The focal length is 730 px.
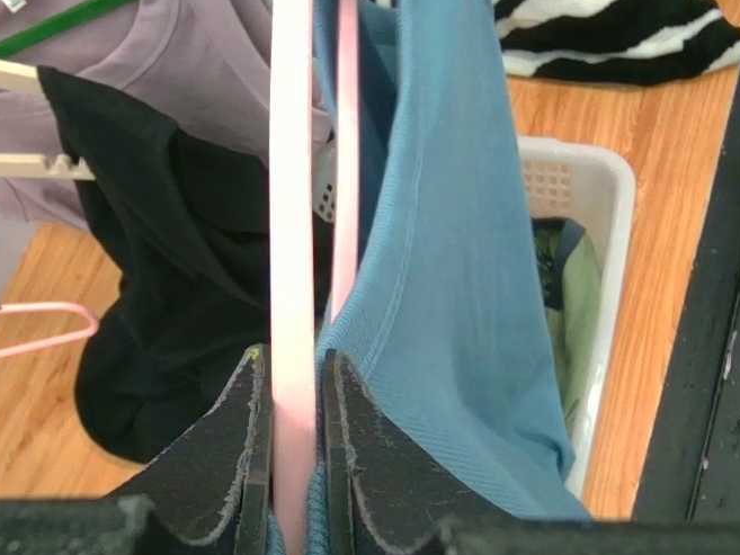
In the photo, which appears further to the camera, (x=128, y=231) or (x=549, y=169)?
(x=549, y=169)

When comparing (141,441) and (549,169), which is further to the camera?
(141,441)

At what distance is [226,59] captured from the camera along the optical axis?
0.48 metres

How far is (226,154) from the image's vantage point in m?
0.54

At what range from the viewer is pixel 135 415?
670 millimetres

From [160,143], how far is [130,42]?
0.11 metres

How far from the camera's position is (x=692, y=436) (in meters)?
0.58

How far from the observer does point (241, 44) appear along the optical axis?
46.7 centimetres

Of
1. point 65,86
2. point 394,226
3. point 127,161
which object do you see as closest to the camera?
point 394,226

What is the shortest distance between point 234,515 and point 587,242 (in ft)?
1.73

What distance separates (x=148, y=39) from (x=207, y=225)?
127mm

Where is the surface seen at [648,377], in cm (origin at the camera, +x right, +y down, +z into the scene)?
(22.2, 8.1, 60.7)

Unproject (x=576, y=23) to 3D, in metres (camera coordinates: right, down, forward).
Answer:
(0.190, -0.237, 0.700)

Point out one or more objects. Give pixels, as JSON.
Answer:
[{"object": "pink hanger", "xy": [294, 122]}]

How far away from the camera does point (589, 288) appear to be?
1.782 feet

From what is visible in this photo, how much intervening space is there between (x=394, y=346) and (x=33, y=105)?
1.444 feet

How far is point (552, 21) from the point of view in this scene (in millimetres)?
708

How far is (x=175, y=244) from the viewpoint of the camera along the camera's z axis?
0.48 m
